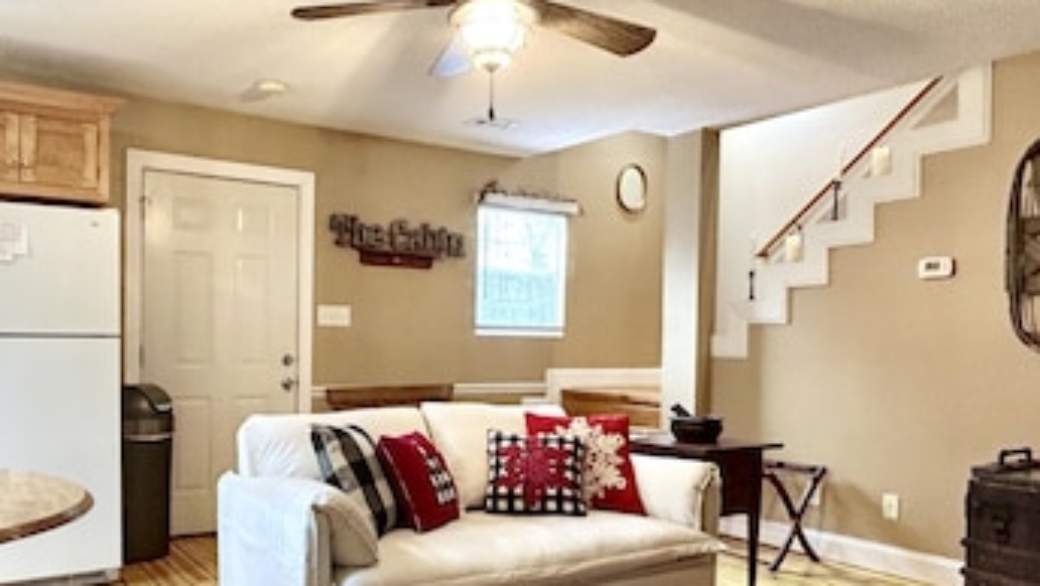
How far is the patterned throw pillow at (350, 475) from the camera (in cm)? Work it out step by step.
Endpoints: (333, 424), (380, 535)
True size ≈ 40.4 cm
Apparent size = √((380 - 333)² + (535 - 424)²) = 121 px
Focal length ≈ 850 px
Distance = focal length × true size / apparent size = 850 × 40.4 / 121 = 283.8 cm
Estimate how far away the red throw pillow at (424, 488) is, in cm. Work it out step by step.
Endpoints: (404, 433), (438, 529)
True size ≈ 34.6 cm
Apparent size = √((438 - 404)² + (529 - 433)²) = 102 px
Distance = focal length × true size / apparent size = 850 × 34.6 / 102 = 288.3 cm
